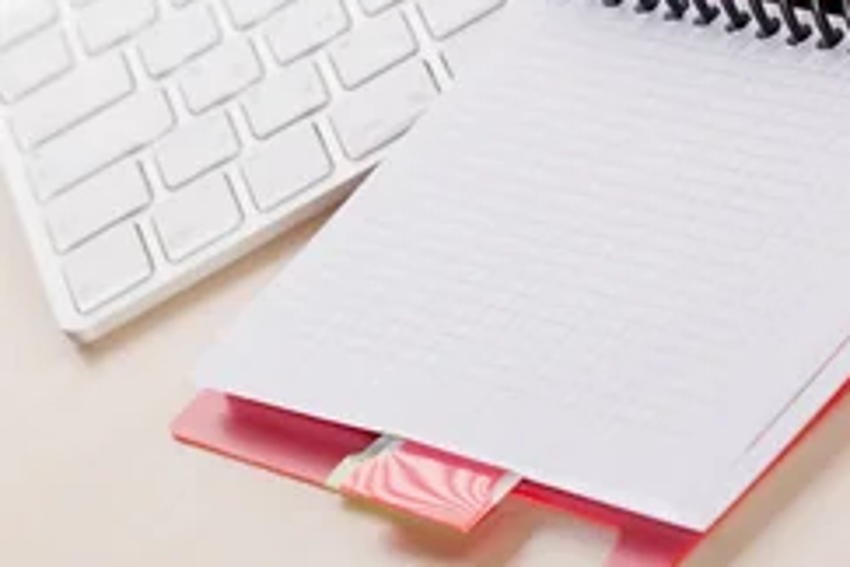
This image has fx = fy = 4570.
Say the depth of the blank lined page at (641, 250). [meters] about 0.801m
Along the viewing direction, how far away is the pink sticky note at (421, 484)? [meters] about 0.784m
What's the camera's distance to the surface at (15, 215)? [meters] about 0.892m
How much distance separates the camera from the surface at (320, 369)? [meters] about 0.808m
Depth of the surface at (393, 197) from the viewer? [meters] about 0.829m
